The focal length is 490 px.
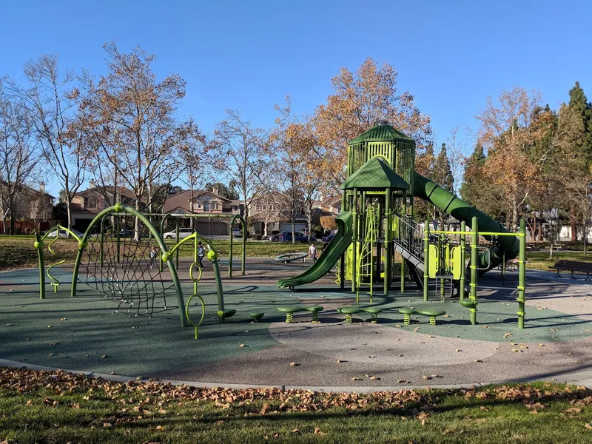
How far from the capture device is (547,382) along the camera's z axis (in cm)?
641

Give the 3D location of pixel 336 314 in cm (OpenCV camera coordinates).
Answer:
(96, 222, 1168)

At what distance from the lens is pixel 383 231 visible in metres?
16.7

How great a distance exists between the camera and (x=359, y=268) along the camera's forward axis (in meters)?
15.5

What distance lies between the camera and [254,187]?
4578 centimetres

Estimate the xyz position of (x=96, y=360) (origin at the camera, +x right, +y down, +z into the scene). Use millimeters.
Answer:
(-3008, 2093, 7383)

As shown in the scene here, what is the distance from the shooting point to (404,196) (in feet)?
55.1

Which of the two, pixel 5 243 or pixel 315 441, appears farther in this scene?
pixel 5 243

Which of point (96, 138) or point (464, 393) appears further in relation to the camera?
point (96, 138)

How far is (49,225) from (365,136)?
53001mm

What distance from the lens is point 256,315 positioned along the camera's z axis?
10430mm

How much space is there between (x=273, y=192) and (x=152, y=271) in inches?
1231

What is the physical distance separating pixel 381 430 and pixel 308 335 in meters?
4.84

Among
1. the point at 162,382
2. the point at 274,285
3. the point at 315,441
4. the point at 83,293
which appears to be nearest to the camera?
the point at 315,441

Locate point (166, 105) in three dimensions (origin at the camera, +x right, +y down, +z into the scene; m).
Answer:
(-7.44, -6.71, 28.19)

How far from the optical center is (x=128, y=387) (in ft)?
19.8

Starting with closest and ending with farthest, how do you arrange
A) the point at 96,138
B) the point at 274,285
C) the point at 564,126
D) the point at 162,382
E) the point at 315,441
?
1. the point at 315,441
2. the point at 162,382
3. the point at 274,285
4. the point at 96,138
5. the point at 564,126

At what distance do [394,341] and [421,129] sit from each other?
21875 millimetres

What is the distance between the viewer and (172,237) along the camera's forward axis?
4450 centimetres

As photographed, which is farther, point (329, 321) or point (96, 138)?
point (96, 138)

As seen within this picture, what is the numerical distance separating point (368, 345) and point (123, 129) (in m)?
23.5

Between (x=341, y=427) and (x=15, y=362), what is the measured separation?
16.8 ft

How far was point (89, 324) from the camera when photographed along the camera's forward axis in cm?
1010
